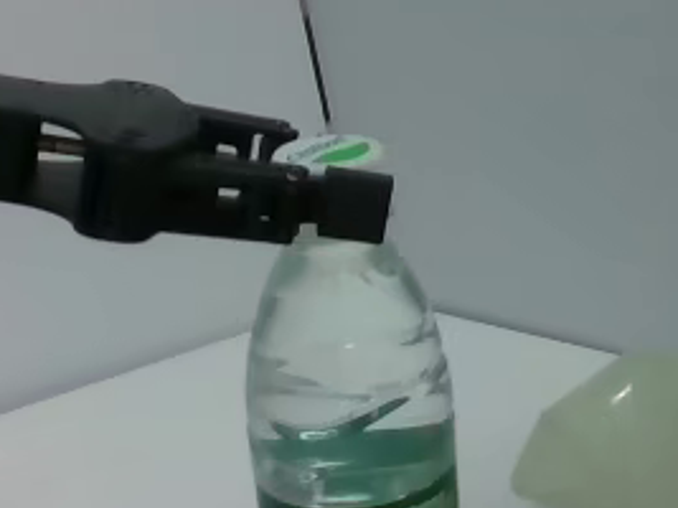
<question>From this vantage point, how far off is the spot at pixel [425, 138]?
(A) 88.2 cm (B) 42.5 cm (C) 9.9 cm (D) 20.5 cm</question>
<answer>(A)</answer>
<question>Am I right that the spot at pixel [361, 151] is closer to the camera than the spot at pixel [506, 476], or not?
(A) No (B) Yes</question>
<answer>(B)</answer>
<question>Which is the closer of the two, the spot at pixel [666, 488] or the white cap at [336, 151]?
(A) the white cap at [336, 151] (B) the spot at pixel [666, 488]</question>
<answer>(A)</answer>
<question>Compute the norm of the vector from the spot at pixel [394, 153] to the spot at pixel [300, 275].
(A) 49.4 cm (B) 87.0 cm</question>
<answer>(A)</answer>
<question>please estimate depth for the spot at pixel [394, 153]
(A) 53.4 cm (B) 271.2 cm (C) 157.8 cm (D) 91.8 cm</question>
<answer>(D)</answer>
